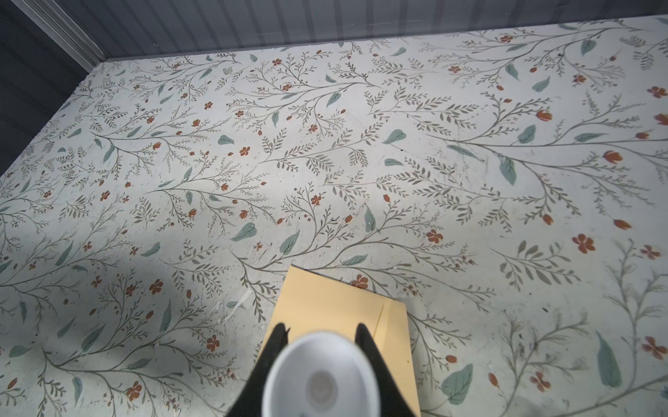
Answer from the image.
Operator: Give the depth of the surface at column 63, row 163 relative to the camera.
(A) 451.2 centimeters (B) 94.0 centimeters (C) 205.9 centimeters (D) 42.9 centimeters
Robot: D
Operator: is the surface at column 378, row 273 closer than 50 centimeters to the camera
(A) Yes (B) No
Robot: A
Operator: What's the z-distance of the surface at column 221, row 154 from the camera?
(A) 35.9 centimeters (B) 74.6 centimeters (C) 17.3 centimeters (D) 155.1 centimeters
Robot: A
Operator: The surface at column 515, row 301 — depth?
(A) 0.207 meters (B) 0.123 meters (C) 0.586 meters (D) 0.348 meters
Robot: A
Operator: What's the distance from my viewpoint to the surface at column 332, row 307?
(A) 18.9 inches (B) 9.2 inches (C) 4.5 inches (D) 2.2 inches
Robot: B
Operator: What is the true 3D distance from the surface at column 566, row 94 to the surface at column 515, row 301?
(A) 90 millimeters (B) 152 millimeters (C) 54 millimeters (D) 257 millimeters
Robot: D
